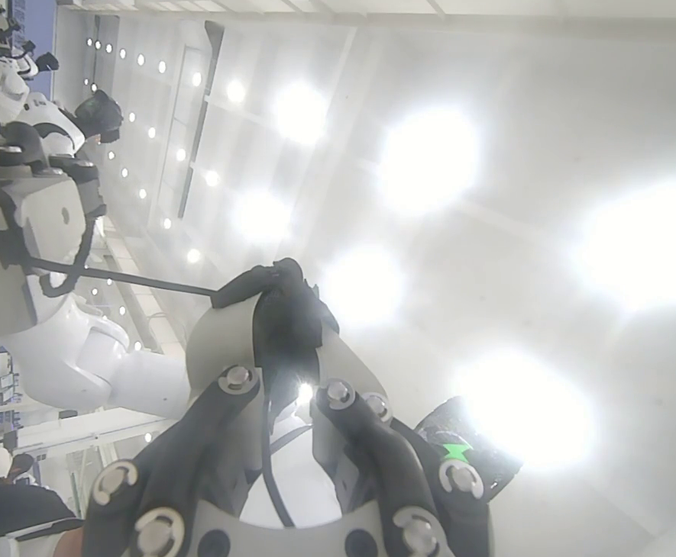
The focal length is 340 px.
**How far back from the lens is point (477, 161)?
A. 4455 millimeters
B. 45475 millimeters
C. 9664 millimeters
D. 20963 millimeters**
A

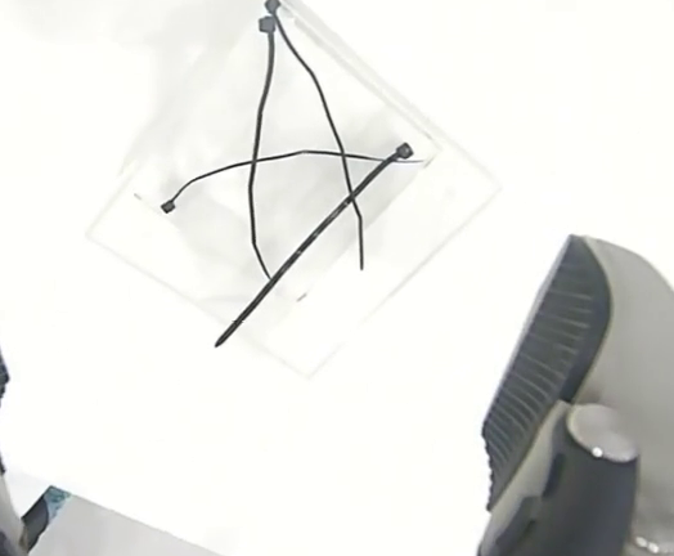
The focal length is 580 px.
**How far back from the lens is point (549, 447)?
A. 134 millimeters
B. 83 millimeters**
B

